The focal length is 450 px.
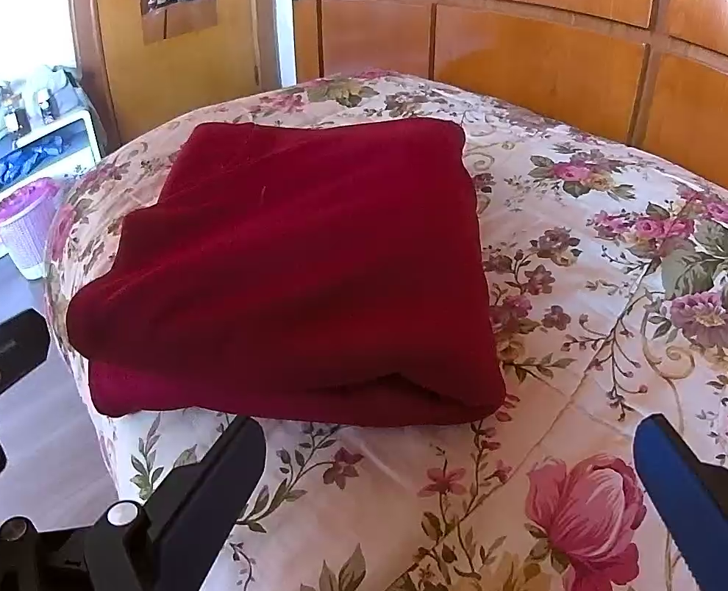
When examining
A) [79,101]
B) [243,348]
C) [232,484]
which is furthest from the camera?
[79,101]

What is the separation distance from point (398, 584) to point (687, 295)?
25.6cm

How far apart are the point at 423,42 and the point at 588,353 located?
2.169 feet

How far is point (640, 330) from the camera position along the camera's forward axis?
0.236m

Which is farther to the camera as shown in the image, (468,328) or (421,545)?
(468,328)

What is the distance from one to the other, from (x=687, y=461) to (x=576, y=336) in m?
0.172

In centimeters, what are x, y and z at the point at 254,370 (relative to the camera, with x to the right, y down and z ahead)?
(-4.6, 3.1, 18.3)

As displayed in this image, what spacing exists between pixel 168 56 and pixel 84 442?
1617 mm

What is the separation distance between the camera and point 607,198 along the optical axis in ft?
1.120

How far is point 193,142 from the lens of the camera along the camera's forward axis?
1.006 ft

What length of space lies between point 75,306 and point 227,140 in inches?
6.90

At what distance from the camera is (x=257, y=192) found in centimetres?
24.7

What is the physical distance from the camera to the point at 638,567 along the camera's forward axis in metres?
0.134

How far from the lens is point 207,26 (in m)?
1.719

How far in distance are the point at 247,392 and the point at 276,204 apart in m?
0.100

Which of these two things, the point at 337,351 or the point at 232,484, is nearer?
the point at 232,484

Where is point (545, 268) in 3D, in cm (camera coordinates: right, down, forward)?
(11.9, -1.8, 28.3)

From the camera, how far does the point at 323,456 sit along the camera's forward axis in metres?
0.190

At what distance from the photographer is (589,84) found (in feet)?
1.659

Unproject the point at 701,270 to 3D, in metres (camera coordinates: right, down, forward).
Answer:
(0.244, -0.020, 0.266)

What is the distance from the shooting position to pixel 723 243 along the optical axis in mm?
280

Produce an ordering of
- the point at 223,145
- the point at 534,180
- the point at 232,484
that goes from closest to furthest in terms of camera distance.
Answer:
1. the point at 232,484
2. the point at 223,145
3. the point at 534,180
